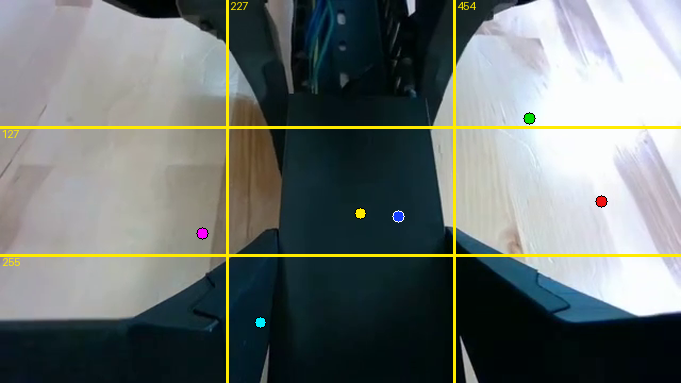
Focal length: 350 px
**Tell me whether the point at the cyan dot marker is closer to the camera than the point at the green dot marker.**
Yep.

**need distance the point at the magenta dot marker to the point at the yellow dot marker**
Approx. 83 millimetres.

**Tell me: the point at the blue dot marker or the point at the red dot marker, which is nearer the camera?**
The point at the blue dot marker.

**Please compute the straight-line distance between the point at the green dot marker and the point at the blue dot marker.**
Approx. 135 millimetres.

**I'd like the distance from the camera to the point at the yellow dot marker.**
Approx. 97 millimetres.

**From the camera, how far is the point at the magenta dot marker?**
Approx. 148 millimetres.

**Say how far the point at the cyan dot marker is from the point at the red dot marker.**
Approx. 175 millimetres.

